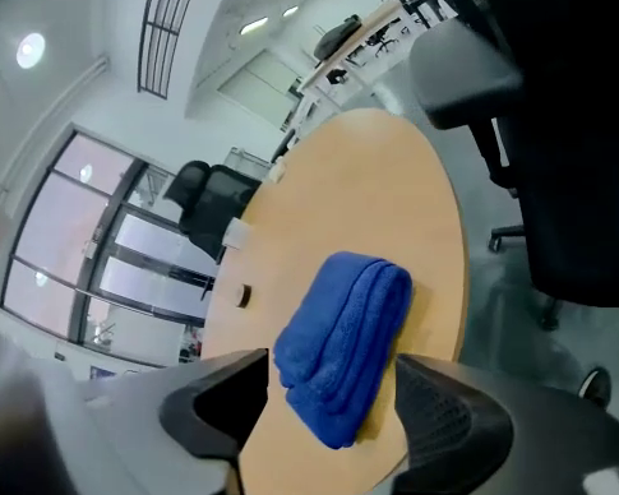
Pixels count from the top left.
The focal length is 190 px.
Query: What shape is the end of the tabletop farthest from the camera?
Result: The far end of the tabletop is rounded.
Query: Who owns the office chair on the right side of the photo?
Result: Can't tell from the photo
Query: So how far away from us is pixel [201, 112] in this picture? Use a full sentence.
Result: In camera coordinates, pixel [201, 112] has a depth of 3.54 m.
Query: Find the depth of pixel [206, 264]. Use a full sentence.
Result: The z-distance from the camera to pixel [206, 264] is 3.52 m.
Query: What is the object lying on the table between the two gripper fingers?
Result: A folded blue towel
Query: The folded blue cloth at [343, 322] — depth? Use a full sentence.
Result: The folded blue cloth at [343, 322] lies at roughly 0.13 m from the camera.
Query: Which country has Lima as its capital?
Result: Lima is the capital of Peru.
